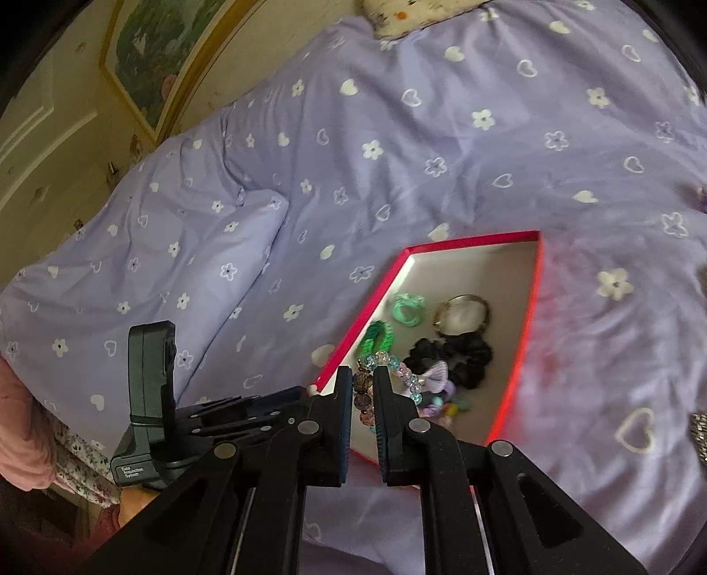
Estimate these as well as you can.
Query: Who's farther from the camera here, pixel [241, 195] or pixel [463, 203]?
Result: pixel [241, 195]
Query: Compared with pixel [230, 123], is pixel [330, 294] farther from the camera? True or false?
Result: false
Query: I want to know how far pixel [367, 169] is from the camera. (Unit: inches)
Result: 20.7 inches
Query: I need to know: is pixel [418, 116] over 30 inches from the camera? True or false?
Result: false
